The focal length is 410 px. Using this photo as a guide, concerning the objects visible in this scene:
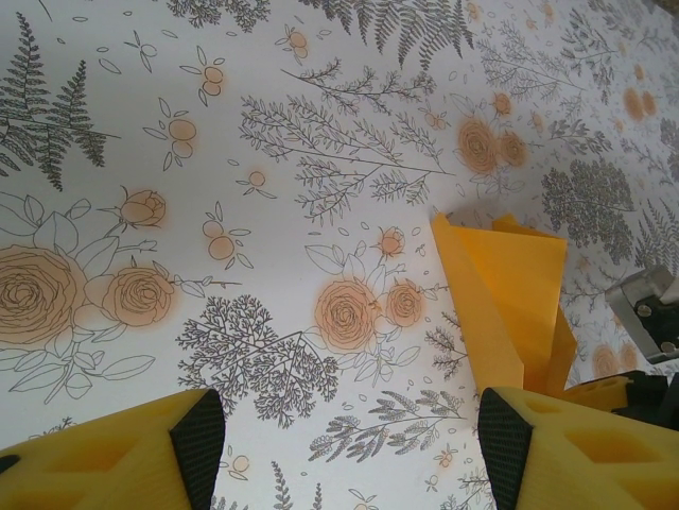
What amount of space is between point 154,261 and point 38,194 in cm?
5.2

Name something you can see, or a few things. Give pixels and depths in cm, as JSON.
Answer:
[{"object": "grey-white cloth", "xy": [265, 159], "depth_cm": 22.4}]

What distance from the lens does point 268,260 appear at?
0.707ft

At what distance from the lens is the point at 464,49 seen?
0.326m

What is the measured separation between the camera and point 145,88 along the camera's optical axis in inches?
7.80

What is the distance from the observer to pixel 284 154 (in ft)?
0.755

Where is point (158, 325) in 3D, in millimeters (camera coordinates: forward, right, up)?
(184, -83, -31)

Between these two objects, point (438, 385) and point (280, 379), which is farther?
point (438, 385)

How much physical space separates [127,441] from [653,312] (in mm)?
220

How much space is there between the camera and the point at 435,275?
0.271m

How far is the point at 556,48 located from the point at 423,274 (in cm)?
29.6

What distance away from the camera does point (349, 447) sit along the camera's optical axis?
0.221 metres

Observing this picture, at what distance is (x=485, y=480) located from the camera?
0.265m

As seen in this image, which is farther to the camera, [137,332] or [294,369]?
[294,369]

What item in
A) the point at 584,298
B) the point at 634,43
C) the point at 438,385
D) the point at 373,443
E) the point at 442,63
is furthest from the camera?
the point at 634,43

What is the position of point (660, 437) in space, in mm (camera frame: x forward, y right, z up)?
(66, 51, -29)

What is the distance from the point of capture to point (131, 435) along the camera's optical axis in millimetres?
70

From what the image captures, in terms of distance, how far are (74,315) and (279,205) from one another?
0.107 meters
